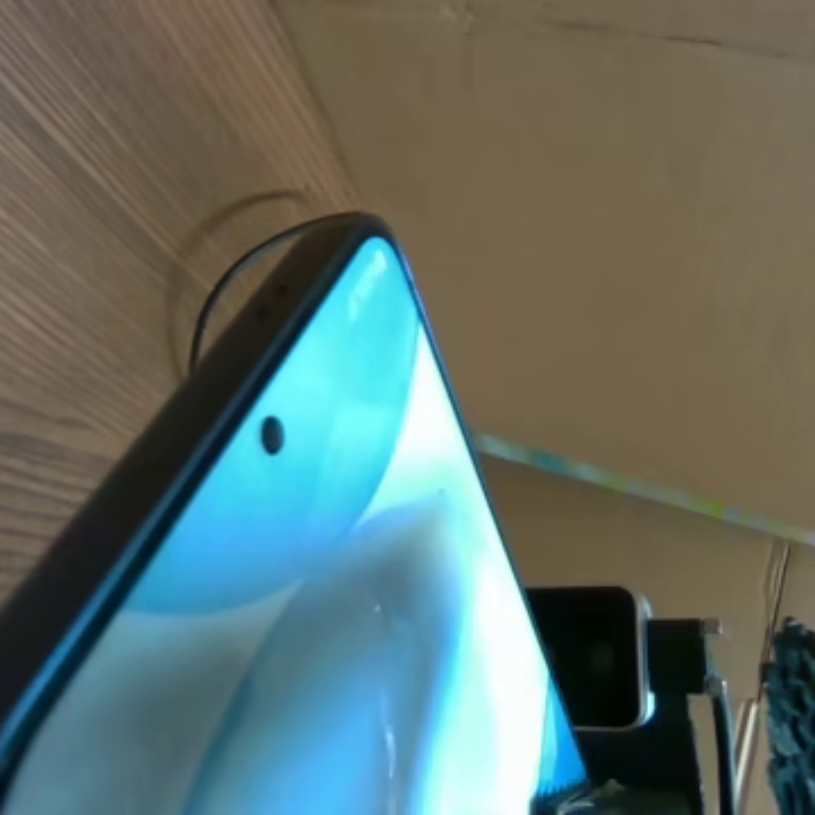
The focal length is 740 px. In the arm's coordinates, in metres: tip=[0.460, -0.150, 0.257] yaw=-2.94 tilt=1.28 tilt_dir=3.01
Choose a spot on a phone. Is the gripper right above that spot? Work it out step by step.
Phone: at (256, 653)
Spot straight below the gripper: (451, 653)
Gap right in the image: about -0.020 m
Gap up in the image: about 0.033 m
Image right, in the arm's axes = (cos(yaw), sin(yaw)) = (cos(-2.94), sin(-2.94)) = (-0.980, -0.200)
Image up, in the arm's axes = (-sin(yaw), cos(yaw)) = (0.200, -0.980)
Move = gap right * image right + gap up * image up = -0.020 * (-0.980, -0.200) + 0.033 * (0.200, -0.980) = (0.026, -0.028) m
New position = tip + move = (0.460, -0.150) + (0.026, -0.028) = (0.486, -0.178) m
Distance to move = sqrt(0.026^2 + (-0.028)^2) = 0.038 m
Lined up (within 0.02 m)? 0.038 >= 0.02, so no
